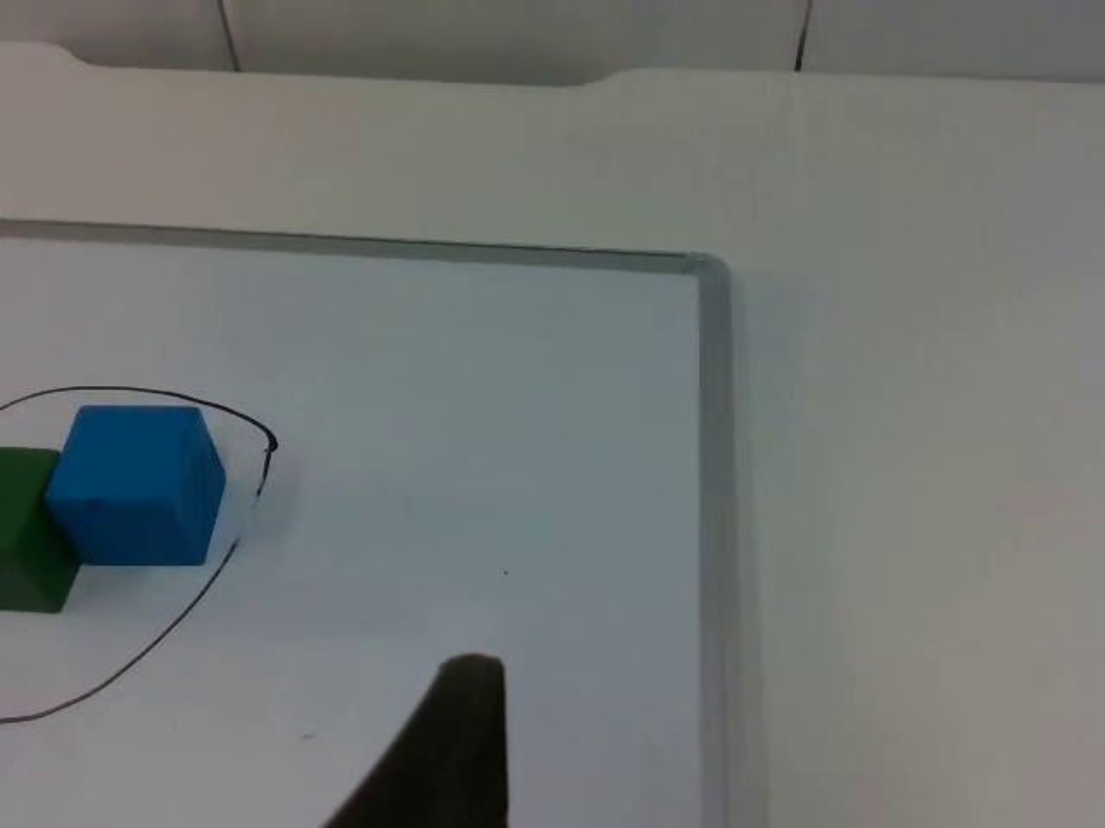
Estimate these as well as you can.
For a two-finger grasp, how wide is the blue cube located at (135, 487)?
75 mm
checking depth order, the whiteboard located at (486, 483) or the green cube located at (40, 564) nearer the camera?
The green cube
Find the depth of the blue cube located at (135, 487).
415 mm
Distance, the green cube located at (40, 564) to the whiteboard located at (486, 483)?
185 mm
